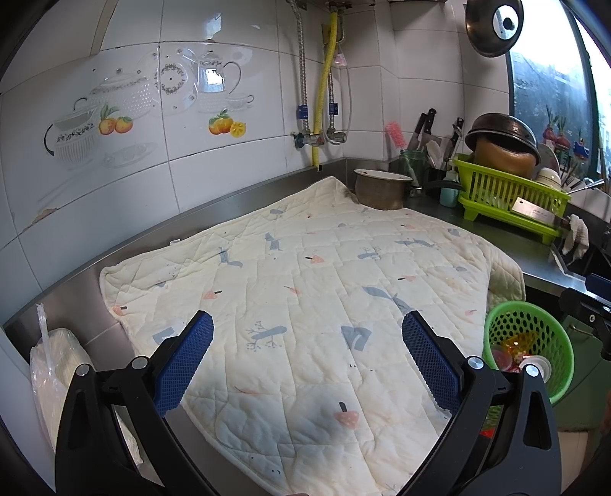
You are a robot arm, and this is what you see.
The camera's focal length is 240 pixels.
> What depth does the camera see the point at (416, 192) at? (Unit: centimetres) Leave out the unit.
77.7
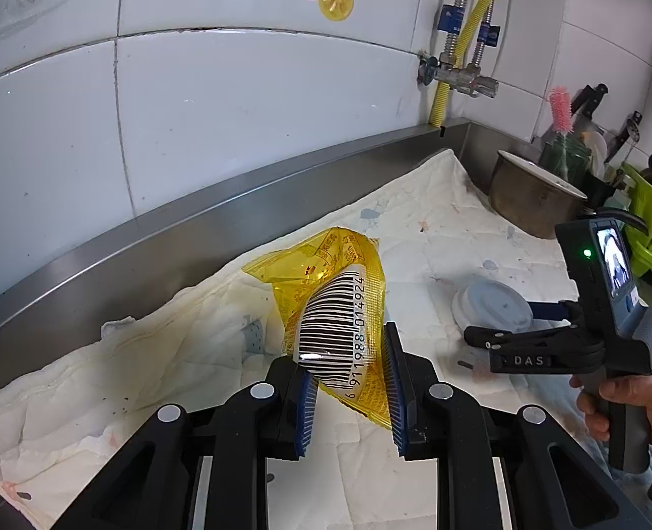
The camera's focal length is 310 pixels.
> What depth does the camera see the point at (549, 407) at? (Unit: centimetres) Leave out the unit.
19.6
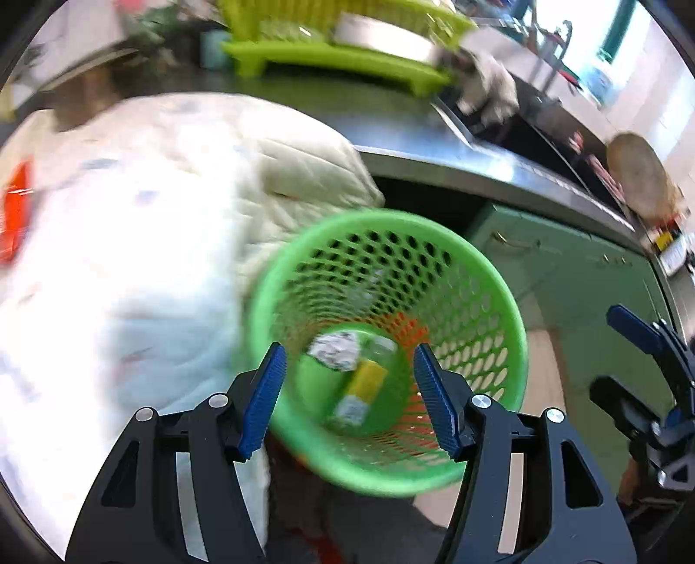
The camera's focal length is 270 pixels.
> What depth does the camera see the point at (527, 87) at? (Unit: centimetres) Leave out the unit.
53.0
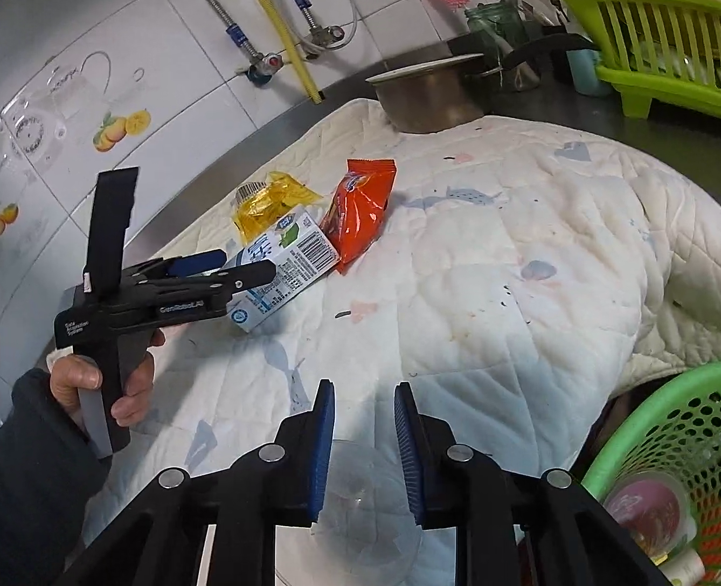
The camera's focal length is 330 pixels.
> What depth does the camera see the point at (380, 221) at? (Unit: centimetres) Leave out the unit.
28.2
